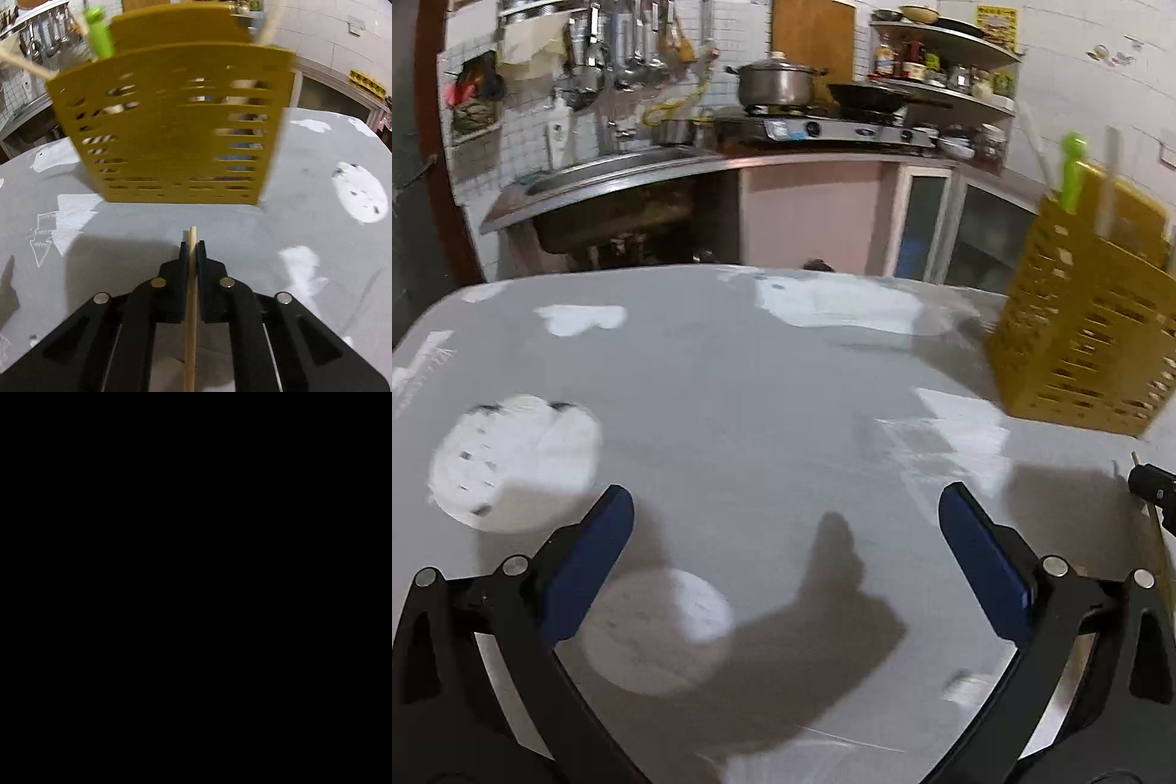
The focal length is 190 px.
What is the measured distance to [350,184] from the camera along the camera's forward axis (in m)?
0.166

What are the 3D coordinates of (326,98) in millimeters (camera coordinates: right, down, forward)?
(762, -570, 767)

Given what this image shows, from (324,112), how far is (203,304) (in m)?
0.389

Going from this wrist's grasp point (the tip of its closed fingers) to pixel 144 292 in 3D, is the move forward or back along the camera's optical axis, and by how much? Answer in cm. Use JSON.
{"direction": "back", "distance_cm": 6.4}

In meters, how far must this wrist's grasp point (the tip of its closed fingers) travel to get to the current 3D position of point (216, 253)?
0.018

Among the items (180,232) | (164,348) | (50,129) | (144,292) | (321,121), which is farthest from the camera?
(50,129)

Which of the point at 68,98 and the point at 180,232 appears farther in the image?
the point at 180,232

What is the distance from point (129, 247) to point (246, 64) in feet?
0.483

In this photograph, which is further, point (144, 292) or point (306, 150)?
point (306, 150)

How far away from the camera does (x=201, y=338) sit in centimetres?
9.4

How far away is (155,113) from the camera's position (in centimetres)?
9.9

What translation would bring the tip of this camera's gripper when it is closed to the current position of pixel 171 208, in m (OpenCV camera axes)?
(-0.020, -0.027, 0.033)

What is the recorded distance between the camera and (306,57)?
102.2 cm

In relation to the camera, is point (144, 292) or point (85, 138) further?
point (85, 138)

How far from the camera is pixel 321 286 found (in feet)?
0.350

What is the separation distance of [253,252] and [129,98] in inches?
5.26

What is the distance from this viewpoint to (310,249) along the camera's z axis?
12.7 centimetres

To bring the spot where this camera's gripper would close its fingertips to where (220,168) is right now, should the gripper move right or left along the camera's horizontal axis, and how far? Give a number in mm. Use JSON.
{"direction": "right", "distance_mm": 19}

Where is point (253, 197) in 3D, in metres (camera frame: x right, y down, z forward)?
(0.049, 0.001, 0.155)

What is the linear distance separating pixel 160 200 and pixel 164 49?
0.123m

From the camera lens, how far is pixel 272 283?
115mm

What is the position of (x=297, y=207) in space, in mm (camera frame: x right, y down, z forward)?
(93, 10, 154)

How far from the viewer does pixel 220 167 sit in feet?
0.429

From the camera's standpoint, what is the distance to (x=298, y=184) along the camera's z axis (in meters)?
0.170

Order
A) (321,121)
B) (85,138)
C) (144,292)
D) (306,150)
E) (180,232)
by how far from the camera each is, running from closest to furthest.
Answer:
(144,292) < (85,138) < (180,232) < (306,150) < (321,121)

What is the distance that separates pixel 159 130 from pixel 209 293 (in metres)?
0.093
